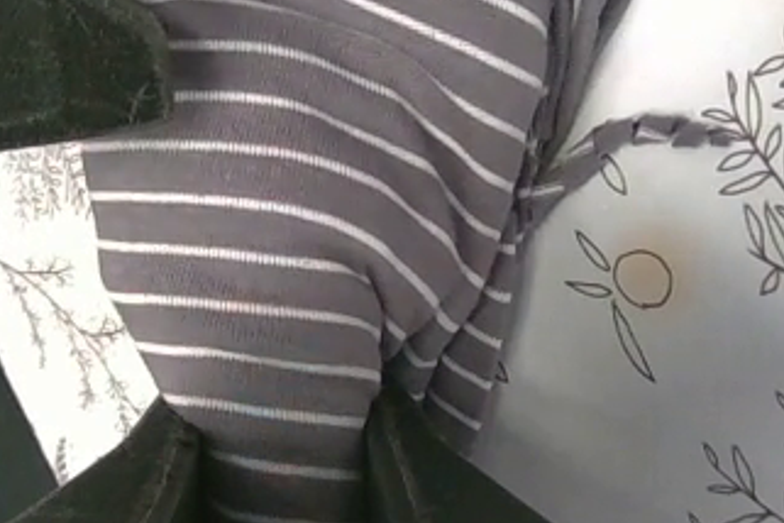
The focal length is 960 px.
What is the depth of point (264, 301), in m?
0.117
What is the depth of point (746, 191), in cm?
11.7
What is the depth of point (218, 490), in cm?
12.0
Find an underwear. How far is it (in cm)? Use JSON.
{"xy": [301, 157], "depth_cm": 11.5}
